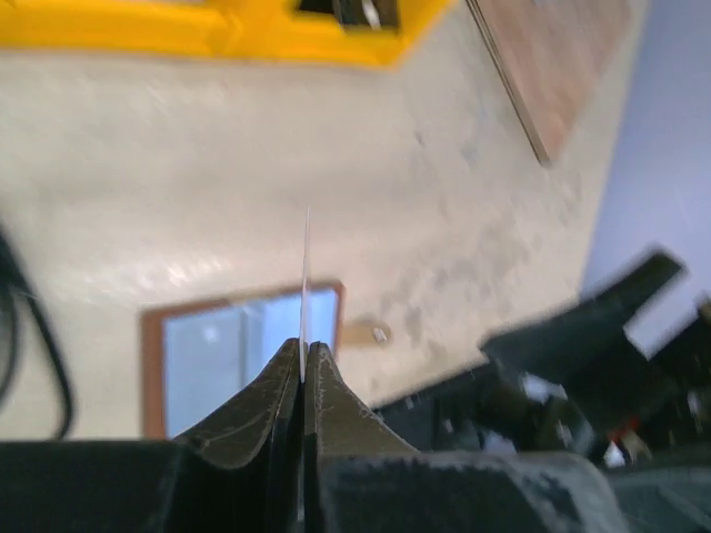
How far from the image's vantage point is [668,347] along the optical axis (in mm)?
275

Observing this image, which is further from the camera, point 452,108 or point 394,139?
point 452,108

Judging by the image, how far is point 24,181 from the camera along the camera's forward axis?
22.3cm

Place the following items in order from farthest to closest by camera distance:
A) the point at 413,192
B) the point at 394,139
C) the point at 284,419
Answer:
the point at 413,192
the point at 394,139
the point at 284,419

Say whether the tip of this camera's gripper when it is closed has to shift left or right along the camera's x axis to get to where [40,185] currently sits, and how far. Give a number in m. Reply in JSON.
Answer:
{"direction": "left", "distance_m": 0.141}

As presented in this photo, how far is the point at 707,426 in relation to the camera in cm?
24.3

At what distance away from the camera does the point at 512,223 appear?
21.93 inches

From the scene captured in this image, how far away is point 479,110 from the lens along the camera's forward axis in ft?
1.500

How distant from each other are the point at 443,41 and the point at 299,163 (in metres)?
0.174

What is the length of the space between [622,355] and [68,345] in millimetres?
315

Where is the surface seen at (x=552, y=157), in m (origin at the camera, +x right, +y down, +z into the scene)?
(0.224, -0.125, 0.553)

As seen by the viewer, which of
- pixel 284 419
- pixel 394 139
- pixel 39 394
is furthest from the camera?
pixel 394 139

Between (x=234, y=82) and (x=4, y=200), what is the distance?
0.140 metres

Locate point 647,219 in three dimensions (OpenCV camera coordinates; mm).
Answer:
(420, -68, 705)

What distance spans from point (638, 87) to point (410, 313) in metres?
0.508

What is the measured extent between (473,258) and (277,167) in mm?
274

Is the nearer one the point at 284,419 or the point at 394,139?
the point at 284,419

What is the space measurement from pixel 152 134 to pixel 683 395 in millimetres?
320

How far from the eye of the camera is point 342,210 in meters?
0.371

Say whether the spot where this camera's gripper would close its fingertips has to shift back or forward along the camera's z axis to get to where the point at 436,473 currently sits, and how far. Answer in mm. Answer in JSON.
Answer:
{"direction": "back", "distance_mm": 116}

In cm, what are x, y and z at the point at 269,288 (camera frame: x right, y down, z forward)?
(-6.3, 1.6, 34.3)

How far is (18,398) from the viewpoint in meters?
0.245

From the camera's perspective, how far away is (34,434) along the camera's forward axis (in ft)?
0.841

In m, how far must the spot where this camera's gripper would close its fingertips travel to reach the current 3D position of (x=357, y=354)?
0.287

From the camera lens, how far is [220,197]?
29.7cm

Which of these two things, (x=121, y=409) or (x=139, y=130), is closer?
(x=139, y=130)

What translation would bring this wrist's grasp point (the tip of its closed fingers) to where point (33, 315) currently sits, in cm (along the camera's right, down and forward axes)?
(-14.6, -0.1, 8.3)
